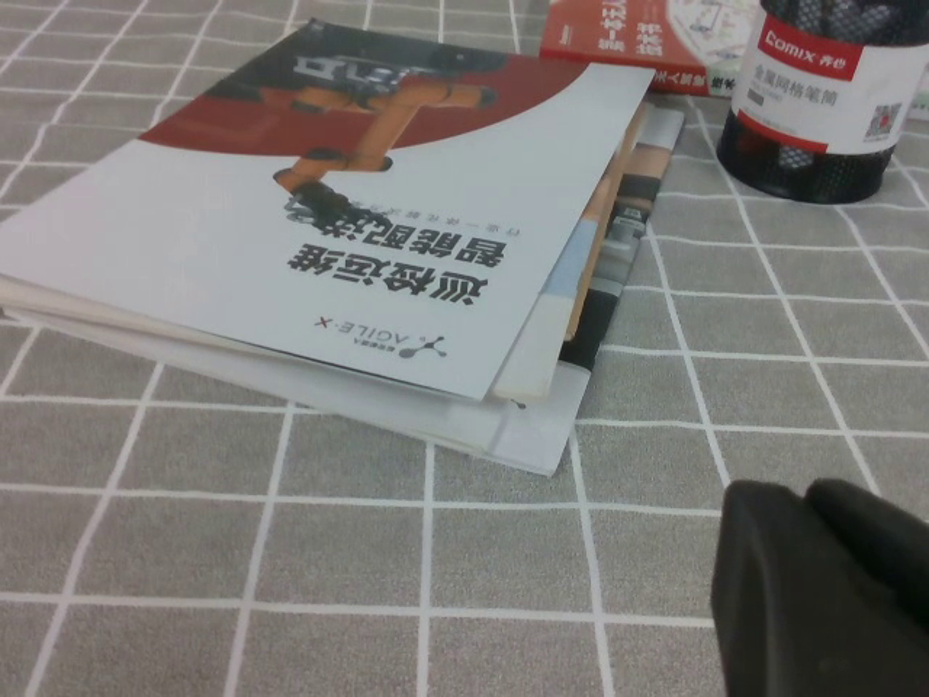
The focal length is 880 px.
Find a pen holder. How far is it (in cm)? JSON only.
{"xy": [828, 86], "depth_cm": 39.9}
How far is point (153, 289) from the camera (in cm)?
33.5
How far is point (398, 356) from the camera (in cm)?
30.6
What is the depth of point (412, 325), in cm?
31.9
